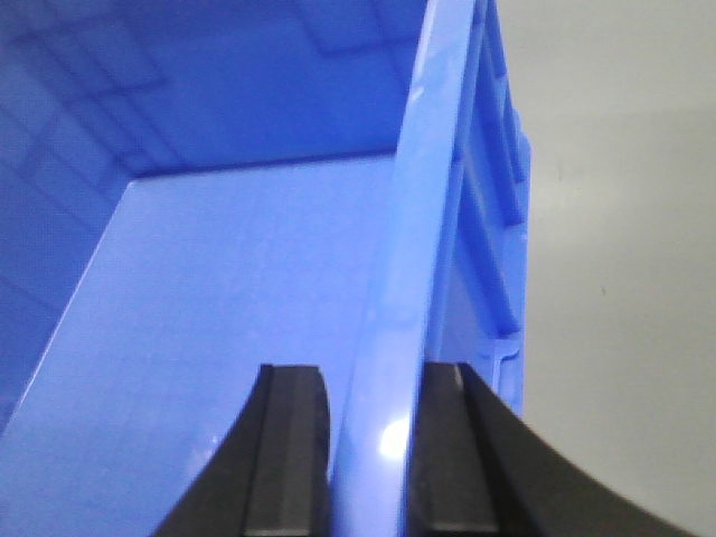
Question: What's the z-distance of pixel [316, 257] from the camera?
Answer: 347 millimetres

Question: When you look at this photo, can you tell me which of the two, pixel [453, 411] or pixel [191, 272], is positioned farther away from the camera that took it?
Answer: pixel [191, 272]

Question: Estimate the distance between the camera and pixel [497, 65].
Answer: 219 millimetres

Question: Is pixel [517, 377] in excess of 500 millimetres from the lens?
Answer: nope

Question: What's the z-distance of pixel [497, 319] from the camera?
Answer: 284 millimetres

Question: Estimate, in the real 3D scene, the distance from pixel [44, 96] to pixel [517, 377].
Answer: 348 millimetres

Question: How far does the camera sit from pixel [44, 96]?
Answer: 370 millimetres

Question: Pixel [191, 272] from pixel [453, 411], distance?
Answer: 304 millimetres

